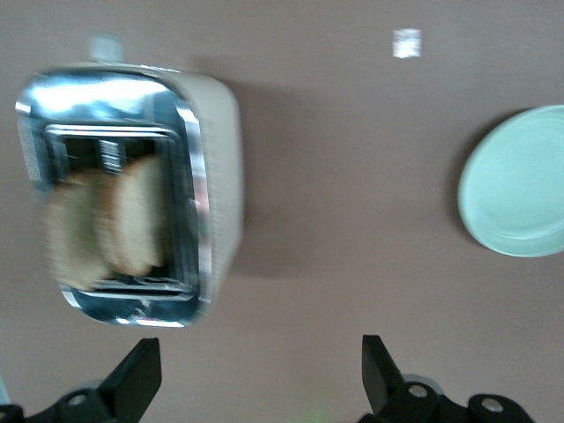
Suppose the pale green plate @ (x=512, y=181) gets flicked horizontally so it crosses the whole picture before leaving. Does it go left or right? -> Left.
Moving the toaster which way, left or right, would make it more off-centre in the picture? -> Left.
